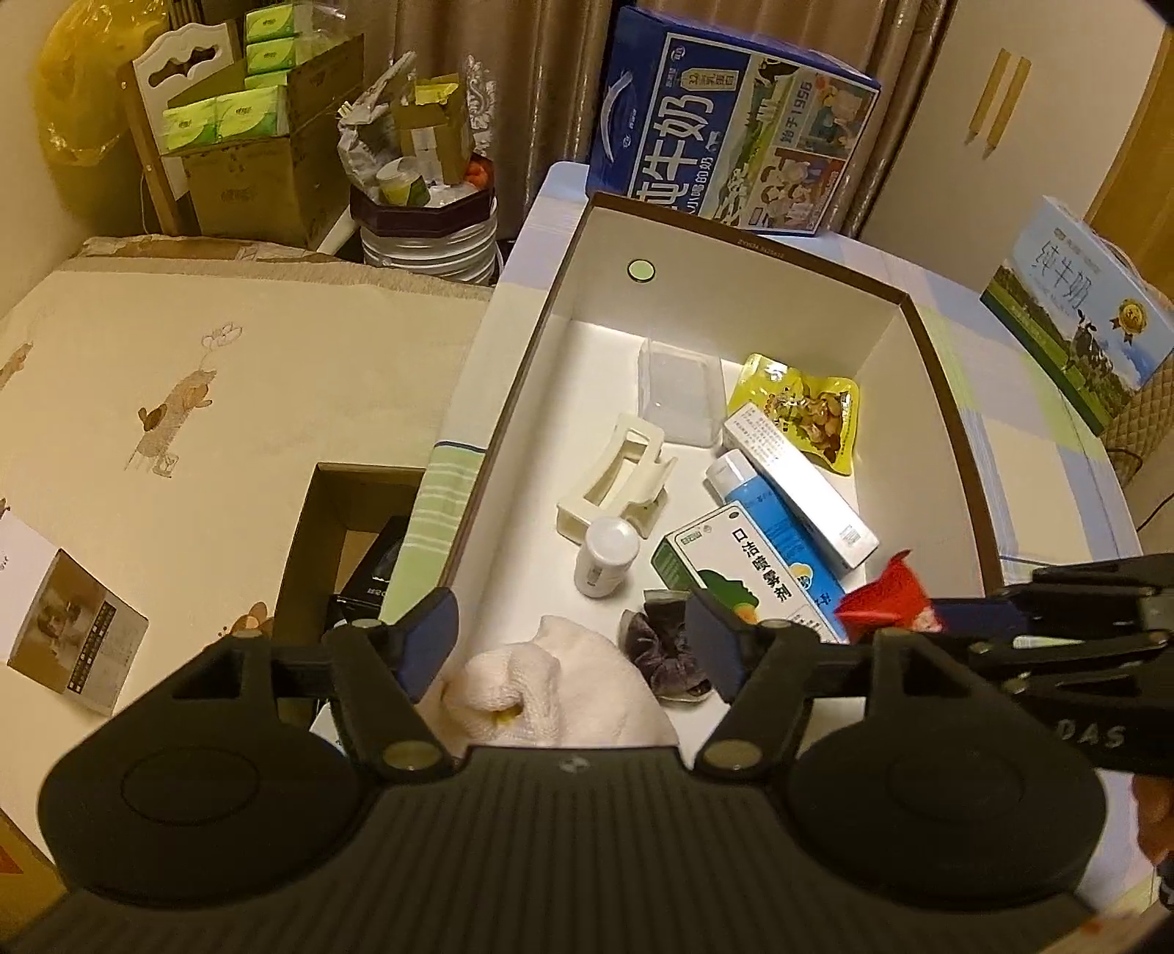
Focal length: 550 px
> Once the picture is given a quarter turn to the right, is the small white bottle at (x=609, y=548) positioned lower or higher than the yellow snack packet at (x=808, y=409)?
higher
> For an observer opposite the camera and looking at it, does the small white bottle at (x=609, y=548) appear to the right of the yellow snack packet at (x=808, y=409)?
yes
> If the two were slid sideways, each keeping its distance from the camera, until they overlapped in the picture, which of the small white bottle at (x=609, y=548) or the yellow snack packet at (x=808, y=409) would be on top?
the small white bottle
